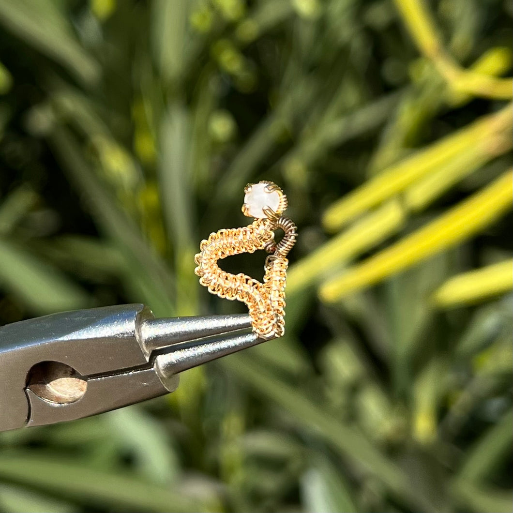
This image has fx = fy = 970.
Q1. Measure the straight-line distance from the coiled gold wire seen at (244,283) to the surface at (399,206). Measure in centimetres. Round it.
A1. 5cm

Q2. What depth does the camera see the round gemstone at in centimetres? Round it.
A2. 14cm

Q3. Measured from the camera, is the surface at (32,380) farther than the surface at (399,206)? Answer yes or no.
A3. no

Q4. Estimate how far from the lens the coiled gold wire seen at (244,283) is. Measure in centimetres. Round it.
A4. 14cm

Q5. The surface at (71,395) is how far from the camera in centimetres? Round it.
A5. 14cm

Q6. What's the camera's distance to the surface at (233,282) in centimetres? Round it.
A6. 14cm

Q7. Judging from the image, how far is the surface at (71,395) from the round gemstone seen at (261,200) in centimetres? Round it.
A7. 4cm

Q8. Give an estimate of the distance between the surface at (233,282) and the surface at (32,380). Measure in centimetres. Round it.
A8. 3cm

